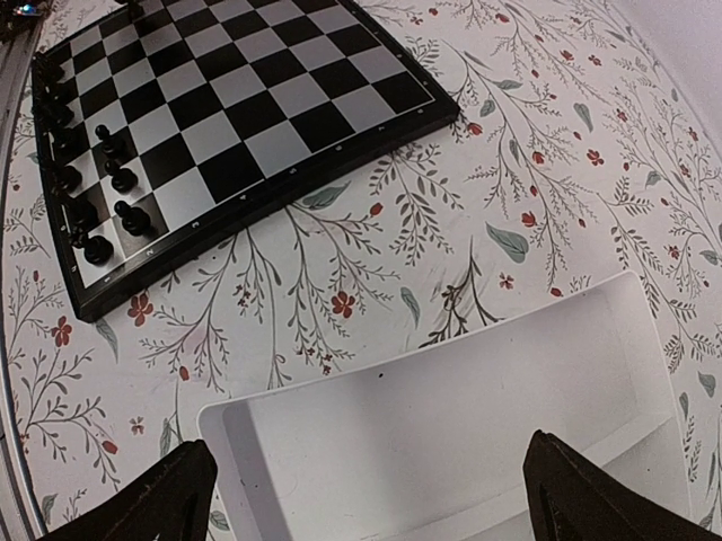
Tell me whether the board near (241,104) is above or below the gripper axis in the wrist view, and how far.
A) down: 8.7 cm
B) up: 8.7 cm
Answer: B
Please state the horizontal and vertical adjustment that aligns the gripper's axis with the black pawn near (133,219).
A) left: 13.3 cm; up: 3.0 cm
B) right: 13.3 cm; up: 3.0 cm
C) left: 13.3 cm; down: 3.0 cm
D) right: 13.3 cm; down: 3.0 cm
Answer: A
Side of the white tray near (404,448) with respect to the end effector: left or right?
A) right
B) left
Answer: A
How much left-right adjustment before the fingers are lined up with the board?
A) left: 8.0 cm
B) right: 8.0 cm
Answer: A
Is the gripper going to be short of the black pawn near (133,219) even after moving 8.6 cm in the direction it points?
A) Yes
B) No
Answer: A
Is the board beyond where the jaws end up after a 8 cm advance along their pointing direction?
A) No
B) Yes
Answer: B
